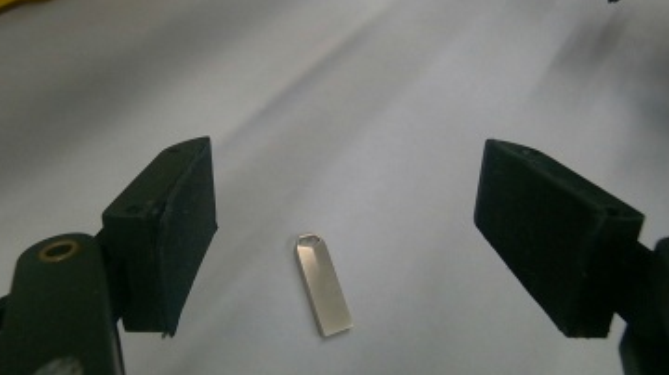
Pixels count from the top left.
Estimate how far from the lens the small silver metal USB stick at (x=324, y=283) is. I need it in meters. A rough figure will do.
0.15m
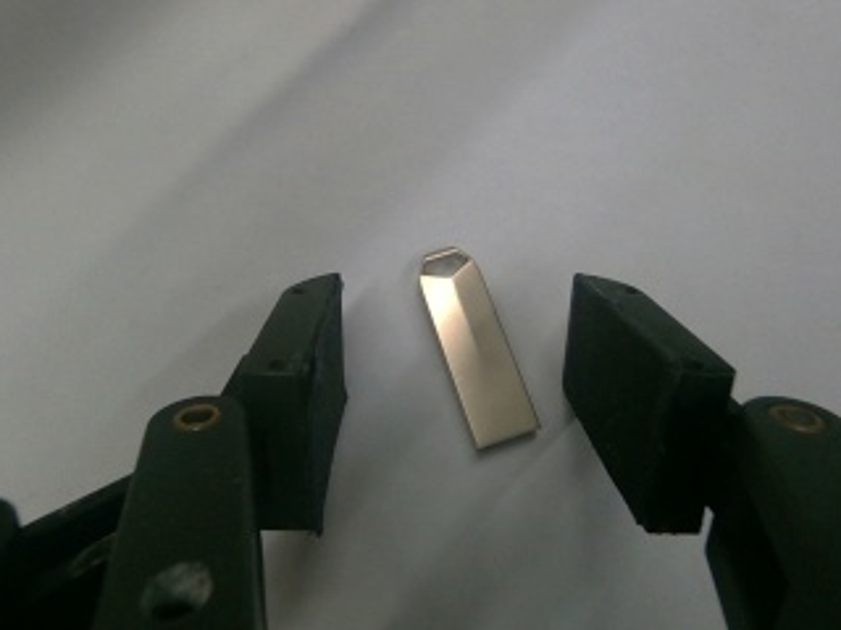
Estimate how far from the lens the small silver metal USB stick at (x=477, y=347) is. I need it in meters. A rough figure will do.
0.11m
